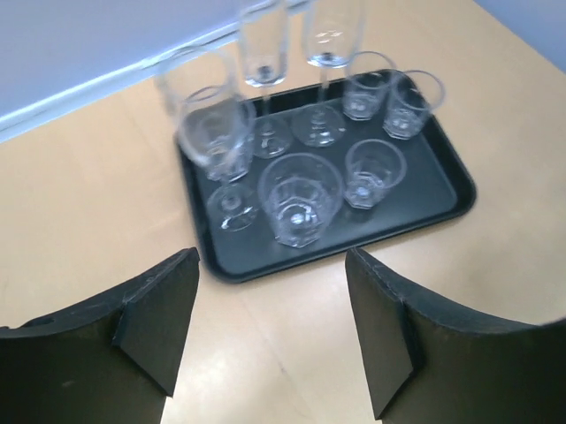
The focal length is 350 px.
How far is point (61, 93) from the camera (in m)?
0.501
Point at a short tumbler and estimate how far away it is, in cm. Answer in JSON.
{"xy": [302, 185], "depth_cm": 44.4}
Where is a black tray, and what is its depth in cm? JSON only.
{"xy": [435, 193], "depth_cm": 44.4}
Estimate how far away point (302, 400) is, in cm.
34.9
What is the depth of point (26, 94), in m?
0.478
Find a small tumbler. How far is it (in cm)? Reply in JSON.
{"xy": [376, 165], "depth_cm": 45.9}
